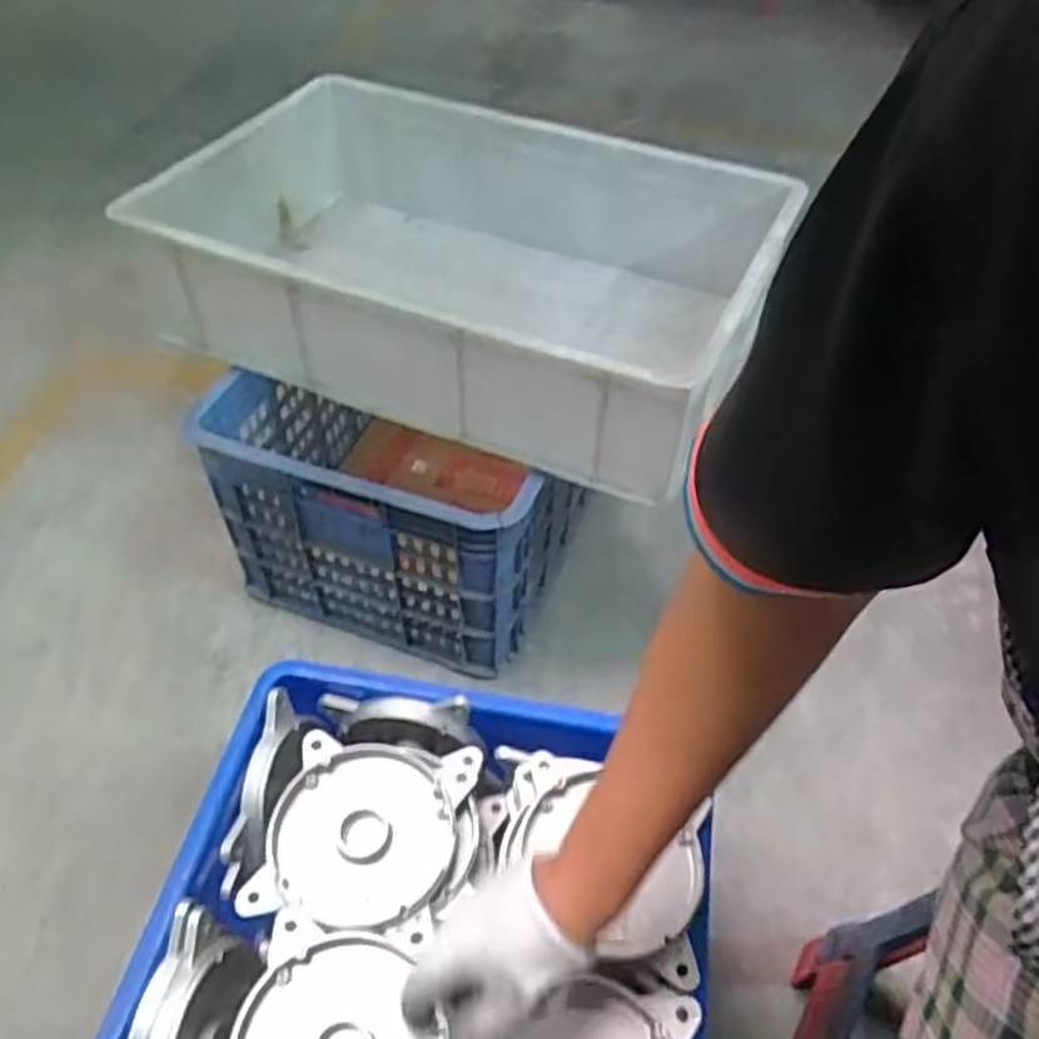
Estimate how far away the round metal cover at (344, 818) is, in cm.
66.7
